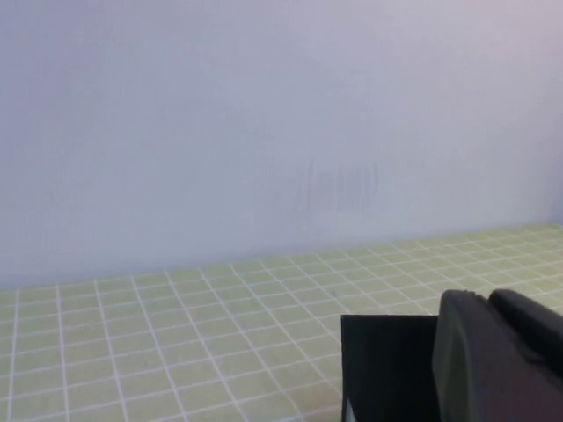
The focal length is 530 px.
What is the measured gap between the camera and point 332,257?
33.09 inches

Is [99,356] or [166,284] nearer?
[99,356]

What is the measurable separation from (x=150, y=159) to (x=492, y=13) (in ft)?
1.862

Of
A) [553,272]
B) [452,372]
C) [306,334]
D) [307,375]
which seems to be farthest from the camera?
[553,272]

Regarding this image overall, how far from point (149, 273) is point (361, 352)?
411mm

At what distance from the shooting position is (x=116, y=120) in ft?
2.253

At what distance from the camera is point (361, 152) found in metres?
0.838

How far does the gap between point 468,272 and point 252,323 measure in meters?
0.347

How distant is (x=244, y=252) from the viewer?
827 millimetres

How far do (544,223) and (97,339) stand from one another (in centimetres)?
83.7

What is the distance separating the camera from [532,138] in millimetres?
952

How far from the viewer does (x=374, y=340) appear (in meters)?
0.457

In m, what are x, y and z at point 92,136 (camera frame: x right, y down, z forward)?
(-0.237, -0.104, 0.684)

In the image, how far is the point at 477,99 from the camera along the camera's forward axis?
0.880 metres

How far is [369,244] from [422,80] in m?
0.278

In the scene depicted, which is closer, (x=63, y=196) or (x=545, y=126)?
(x=63, y=196)

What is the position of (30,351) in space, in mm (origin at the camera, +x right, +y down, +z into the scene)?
(-264, 143, 572)

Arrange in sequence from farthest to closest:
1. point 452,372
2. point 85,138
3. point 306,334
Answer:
point 85,138, point 306,334, point 452,372

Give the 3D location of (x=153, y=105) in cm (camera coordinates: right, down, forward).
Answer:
(-16.3, -14.7, 69.6)

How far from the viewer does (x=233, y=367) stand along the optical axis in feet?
1.803

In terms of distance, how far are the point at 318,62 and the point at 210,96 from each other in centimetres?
16.4

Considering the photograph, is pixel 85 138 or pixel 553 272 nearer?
pixel 85 138

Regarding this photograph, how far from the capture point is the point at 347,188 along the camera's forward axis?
0.853 metres
